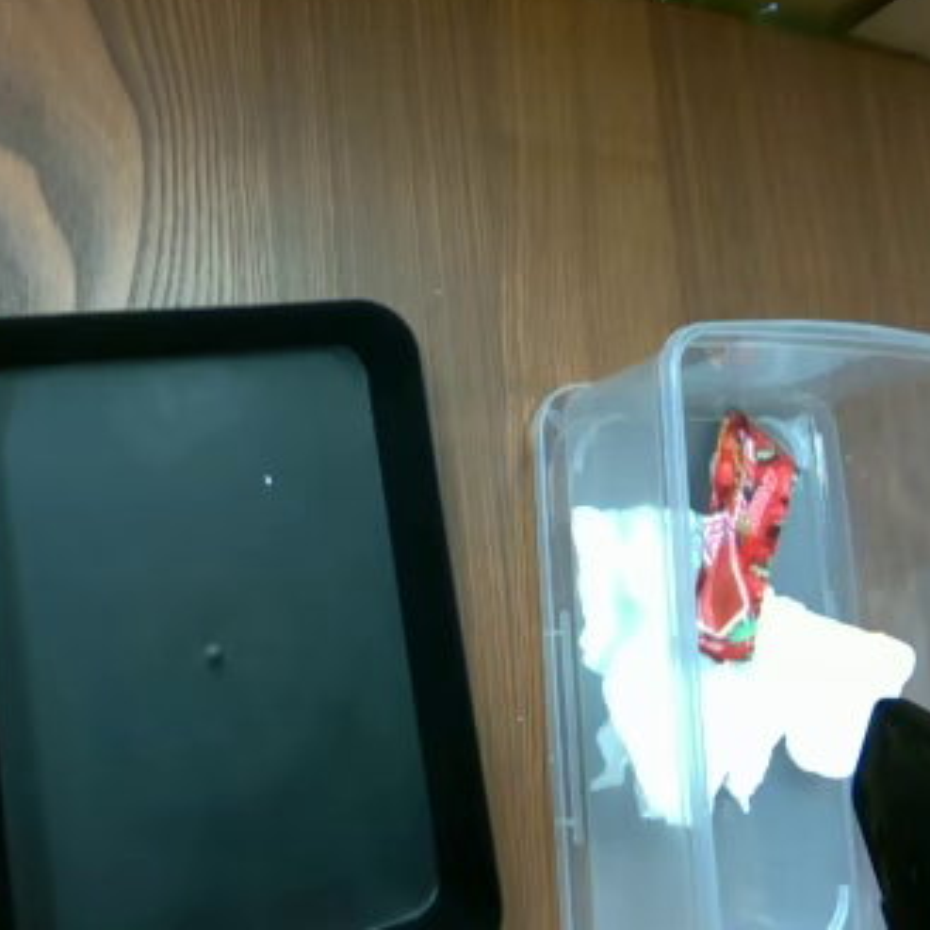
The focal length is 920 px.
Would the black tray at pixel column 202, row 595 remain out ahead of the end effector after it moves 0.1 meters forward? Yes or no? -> Yes
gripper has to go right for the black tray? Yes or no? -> No
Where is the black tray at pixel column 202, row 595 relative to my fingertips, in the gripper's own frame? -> Left: 0.088 meters, down: 0.156 meters, forward: 0.234 meters
